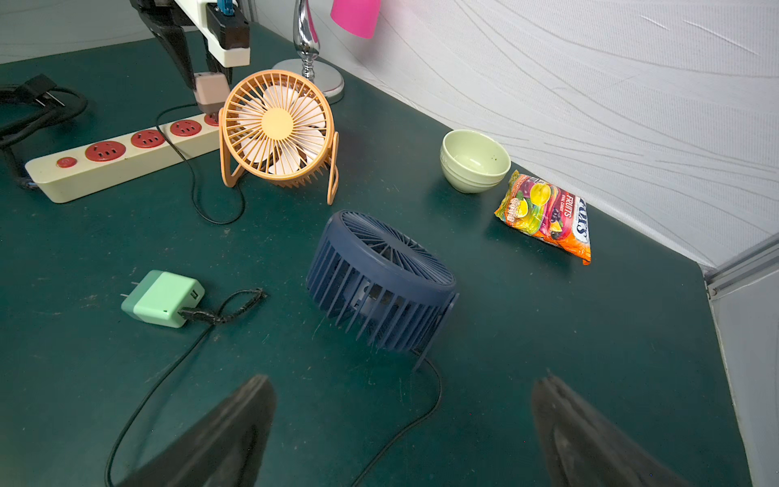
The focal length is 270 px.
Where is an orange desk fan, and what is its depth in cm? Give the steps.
Location: (277, 130)
Endpoints: (272, 183), (292, 72)
Span in pixels = √((292 − 272)² + (183 − 72)²) = 113 px
Real span ≈ 13.6 cm
Distance from the camera = focal length × real span / span in pixels = 270 × 13.6 / 113 = 32.5 cm
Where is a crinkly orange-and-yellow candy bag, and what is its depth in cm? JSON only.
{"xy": [542, 210], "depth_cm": 43.0}
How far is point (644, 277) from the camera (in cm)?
45.3
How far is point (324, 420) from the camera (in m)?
0.248
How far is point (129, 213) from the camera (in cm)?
33.0
